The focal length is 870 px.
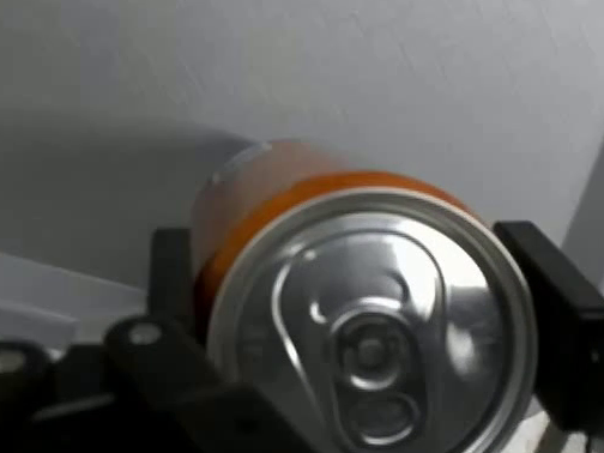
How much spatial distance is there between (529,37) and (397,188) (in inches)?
5.46

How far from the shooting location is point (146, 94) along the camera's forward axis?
0.26 metres

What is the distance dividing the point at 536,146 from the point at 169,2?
12.1 centimetres

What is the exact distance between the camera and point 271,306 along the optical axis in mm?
151

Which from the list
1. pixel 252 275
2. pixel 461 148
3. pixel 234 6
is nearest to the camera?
pixel 252 275

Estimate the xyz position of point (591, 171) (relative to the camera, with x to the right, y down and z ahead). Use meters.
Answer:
(0.089, -0.017, 0.286)

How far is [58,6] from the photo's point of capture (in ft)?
0.81

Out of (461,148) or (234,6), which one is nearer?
(234,6)

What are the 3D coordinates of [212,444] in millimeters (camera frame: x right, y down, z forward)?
(-9, 22, 91)

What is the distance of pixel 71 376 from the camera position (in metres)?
0.12

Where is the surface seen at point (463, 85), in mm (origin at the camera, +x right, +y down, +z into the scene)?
(48, -43, 272)

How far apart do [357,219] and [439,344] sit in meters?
0.03

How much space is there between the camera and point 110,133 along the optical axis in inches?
10.29

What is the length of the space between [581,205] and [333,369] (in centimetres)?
16.0

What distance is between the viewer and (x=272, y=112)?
26.6 centimetres

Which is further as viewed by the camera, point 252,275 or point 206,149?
point 206,149

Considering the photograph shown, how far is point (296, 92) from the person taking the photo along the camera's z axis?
0.27 meters

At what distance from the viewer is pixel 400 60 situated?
0.27 m

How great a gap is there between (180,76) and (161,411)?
17.4cm

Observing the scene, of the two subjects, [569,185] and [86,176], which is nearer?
[86,176]

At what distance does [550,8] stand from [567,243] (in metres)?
0.07

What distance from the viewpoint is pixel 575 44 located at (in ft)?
0.90

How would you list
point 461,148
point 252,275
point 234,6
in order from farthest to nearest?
point 461,148
point 234,6
point 252,275
